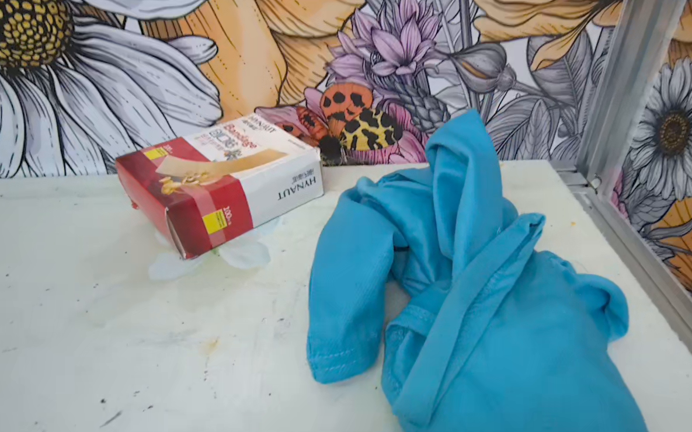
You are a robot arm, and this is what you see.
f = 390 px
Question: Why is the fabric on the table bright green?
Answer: It isn't green; it's blue.

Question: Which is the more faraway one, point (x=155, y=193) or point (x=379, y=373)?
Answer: point (x=155, y=193)

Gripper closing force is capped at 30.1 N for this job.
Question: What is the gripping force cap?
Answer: 30.1 N

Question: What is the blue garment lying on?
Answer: A white tabletop

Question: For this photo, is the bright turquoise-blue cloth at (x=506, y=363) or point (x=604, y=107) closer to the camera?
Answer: bright turquoise-blue cloth at (x=506, y=363)

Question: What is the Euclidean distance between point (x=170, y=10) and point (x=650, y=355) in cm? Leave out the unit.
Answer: 46.3

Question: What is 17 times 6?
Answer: 17 times 6 is 102.

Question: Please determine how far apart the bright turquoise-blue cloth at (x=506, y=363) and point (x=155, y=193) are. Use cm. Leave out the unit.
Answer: 27.5

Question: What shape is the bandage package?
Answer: It is a rectangular box.

